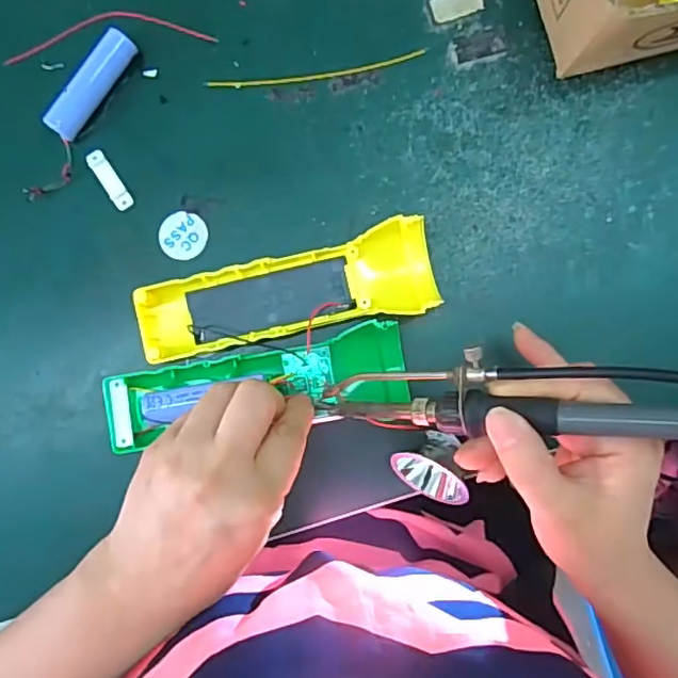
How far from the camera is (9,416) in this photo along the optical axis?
1.178 feet

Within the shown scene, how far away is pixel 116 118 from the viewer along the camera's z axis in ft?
1.194

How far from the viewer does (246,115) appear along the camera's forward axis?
368 millimetres

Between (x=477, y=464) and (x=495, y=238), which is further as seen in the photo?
(x=495, y=238)

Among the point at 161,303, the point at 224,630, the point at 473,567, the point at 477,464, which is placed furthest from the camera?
the point at 473,567

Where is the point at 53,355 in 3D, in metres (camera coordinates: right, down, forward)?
(-0.164, 0.009, 0.361)

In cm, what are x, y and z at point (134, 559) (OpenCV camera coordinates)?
(-8.7, 9.4, 26.8)

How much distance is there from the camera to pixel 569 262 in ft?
1.192

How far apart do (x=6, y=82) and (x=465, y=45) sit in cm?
26.7

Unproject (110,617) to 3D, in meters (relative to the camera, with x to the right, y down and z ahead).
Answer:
(-0.099, 0.120, 0.271)

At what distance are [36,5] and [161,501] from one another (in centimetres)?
30.1

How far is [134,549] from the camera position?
0.269 m

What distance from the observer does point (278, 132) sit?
36.7cm

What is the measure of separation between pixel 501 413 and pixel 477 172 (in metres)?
0.162

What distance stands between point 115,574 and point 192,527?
47mm

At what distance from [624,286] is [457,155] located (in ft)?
0.400

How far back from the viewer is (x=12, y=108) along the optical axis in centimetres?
36.5

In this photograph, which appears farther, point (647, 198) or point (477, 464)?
point (647, 198)

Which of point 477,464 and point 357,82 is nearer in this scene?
point 477,464

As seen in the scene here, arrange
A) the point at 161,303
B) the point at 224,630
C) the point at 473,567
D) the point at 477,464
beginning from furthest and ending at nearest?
the point at 473,567
the point at 161,303
the point at 477,464
the point at 224,630

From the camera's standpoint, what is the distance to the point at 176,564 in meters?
0.261

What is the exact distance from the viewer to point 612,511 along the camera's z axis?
0.868ft

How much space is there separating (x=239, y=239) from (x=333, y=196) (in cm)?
6.0
